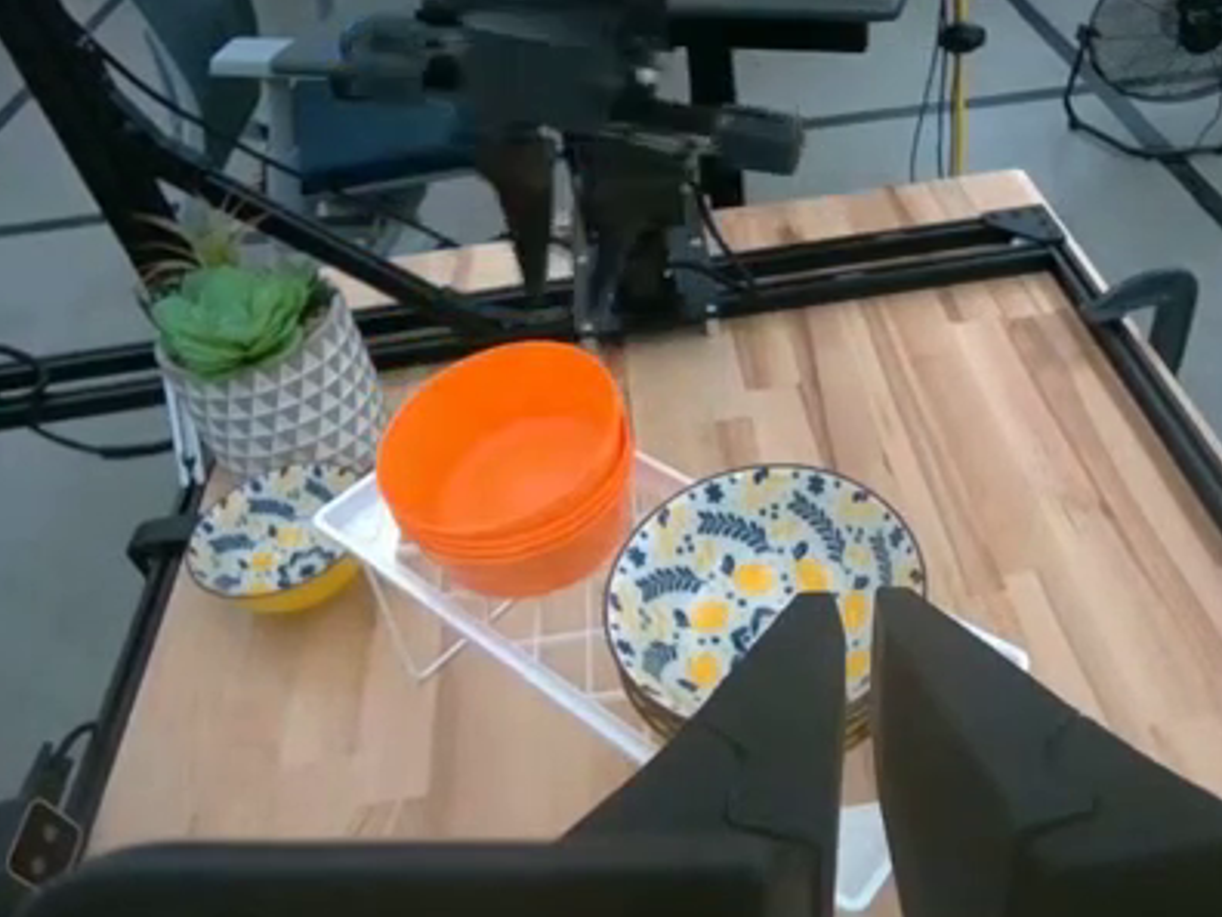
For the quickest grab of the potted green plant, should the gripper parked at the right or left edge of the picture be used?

left

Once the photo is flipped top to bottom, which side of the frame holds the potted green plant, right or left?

left

